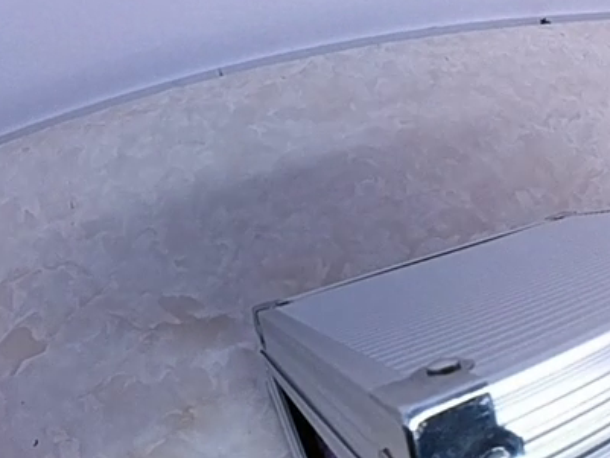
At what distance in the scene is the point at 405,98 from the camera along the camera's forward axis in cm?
44.6

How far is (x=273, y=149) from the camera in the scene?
15.91 inches

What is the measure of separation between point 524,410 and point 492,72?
46.0 cm

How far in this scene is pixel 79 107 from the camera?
444 mm

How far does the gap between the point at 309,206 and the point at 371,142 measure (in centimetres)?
8.0

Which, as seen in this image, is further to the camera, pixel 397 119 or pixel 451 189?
pixel 397 119

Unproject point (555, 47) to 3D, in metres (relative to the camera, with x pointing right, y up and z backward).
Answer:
(0.266, 0.198, -0.513)

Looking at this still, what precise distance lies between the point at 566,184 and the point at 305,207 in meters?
0.21

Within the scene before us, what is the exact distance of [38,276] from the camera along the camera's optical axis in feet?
1.10

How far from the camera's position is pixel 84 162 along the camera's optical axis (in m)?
0.39

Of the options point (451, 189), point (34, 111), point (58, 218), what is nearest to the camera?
point (58, 218)

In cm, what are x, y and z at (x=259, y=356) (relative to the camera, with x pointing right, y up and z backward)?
(-2.7, -7.5, -31.2)

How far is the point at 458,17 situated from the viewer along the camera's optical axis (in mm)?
534

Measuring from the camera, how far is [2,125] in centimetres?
42.3

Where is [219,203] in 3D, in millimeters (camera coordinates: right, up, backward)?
(-59, 18, -374)

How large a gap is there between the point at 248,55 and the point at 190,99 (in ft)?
0.27

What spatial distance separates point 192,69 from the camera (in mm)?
467

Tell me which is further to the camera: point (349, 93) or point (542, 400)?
point (349, 93)

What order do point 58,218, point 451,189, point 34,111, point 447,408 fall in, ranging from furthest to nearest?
point 34,111 > point 451,189 > point 58,218 > point 447,408

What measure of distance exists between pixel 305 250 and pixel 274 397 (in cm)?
10.3

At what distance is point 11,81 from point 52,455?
0.985 ft

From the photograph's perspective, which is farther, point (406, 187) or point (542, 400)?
point (406, 187)

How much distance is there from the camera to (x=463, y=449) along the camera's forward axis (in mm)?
74
